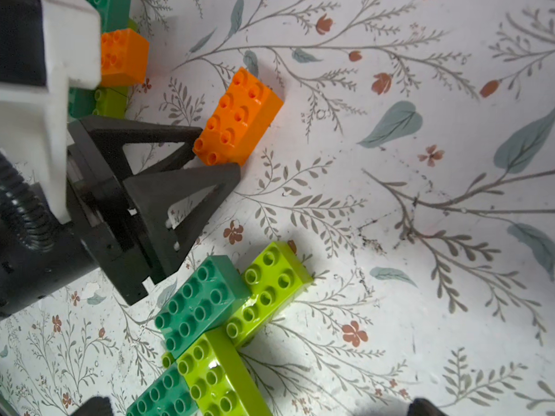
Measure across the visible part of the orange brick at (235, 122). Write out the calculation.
True span ≈ 3.6 cm
Endpoints: (215, 110), (260, 138)
Span in the image = √((260 − 215)² + (138 − 110)²) = 53 px
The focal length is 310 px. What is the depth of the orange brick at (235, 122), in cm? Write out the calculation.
Distance from the camera = focal length × true span / span in the image = 310 × 3.6 / 53 = 21.1 cm
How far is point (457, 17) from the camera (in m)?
0.161
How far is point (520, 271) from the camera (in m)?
0.146
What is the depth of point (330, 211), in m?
0.192
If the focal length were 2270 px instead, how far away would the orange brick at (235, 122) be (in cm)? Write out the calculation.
Distance from the camera = focal length × true span / span in the image = 2270 × 3.6 / 53 = 154.2 cm
